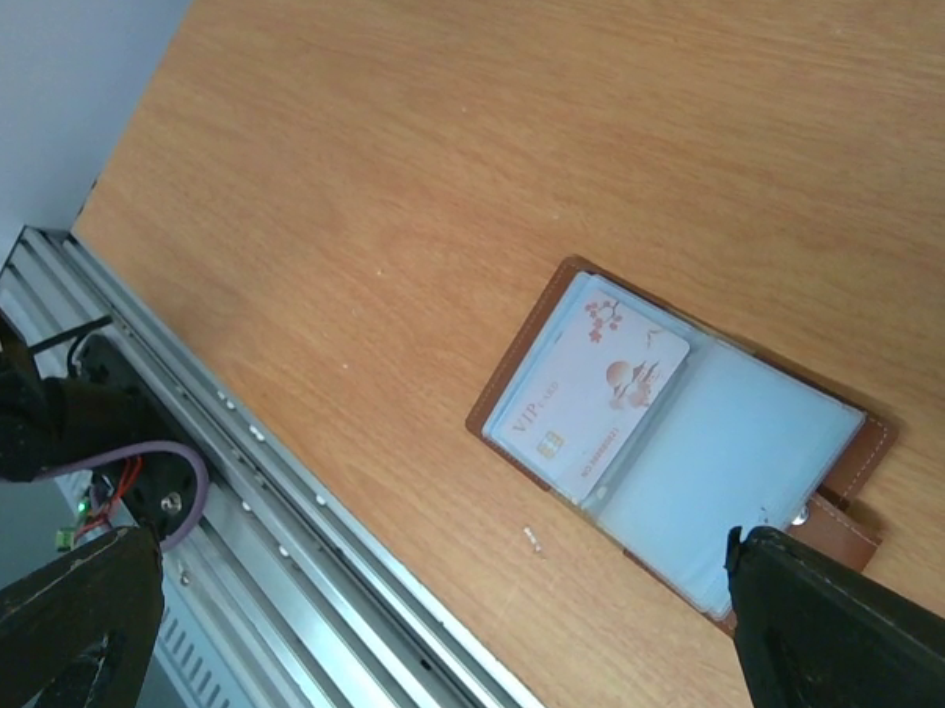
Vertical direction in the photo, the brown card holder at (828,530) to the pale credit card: up.
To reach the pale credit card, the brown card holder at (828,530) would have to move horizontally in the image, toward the left.
